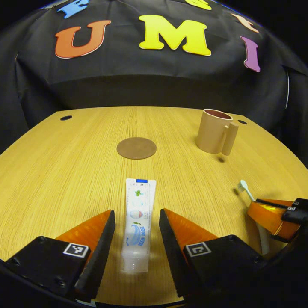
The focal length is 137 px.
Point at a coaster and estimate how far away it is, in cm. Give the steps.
Pixel: (136, 147)
Endpoints: (116, 148), (156, 148)
Apparent span = 156 - 116 = 40 px
Physical span ~ 8.7 cm
Distance from the camera = focal length * physical span / apparent span = 137 * 8.7 / 40 = 29.8 cm
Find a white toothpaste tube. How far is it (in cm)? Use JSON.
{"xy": [138, 222], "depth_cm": 14.0}
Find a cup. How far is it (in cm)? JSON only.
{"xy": [215, 130], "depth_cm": 25.5}
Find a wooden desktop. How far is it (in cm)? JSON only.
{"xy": [46, 171], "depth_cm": 23.3}
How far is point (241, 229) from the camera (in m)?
0.132
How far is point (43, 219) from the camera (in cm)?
14.6
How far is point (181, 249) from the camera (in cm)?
7.2
